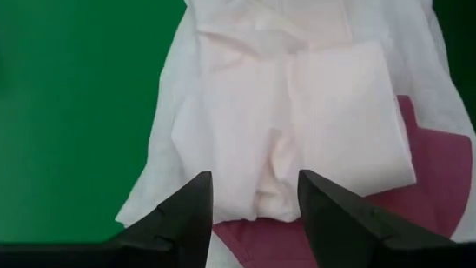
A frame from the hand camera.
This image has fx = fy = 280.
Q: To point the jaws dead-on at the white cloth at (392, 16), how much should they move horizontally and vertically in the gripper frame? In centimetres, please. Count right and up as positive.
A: 11.0, 6.8
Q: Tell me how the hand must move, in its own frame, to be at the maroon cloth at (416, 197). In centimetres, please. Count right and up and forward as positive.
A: 9.6, -2.9, 3.9
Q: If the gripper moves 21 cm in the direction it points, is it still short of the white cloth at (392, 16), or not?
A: No
